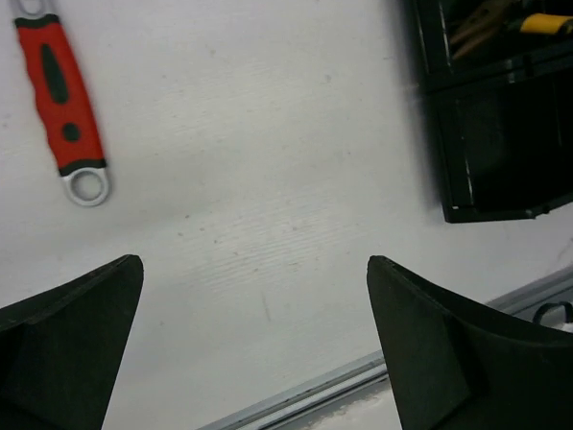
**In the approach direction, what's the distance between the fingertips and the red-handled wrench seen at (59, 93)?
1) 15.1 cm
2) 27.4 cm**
1) 15.1 cm

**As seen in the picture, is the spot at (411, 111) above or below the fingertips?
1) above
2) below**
1) above

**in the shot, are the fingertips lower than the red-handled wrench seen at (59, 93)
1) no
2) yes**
2) yes

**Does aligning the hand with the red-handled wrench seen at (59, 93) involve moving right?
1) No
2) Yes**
1) No

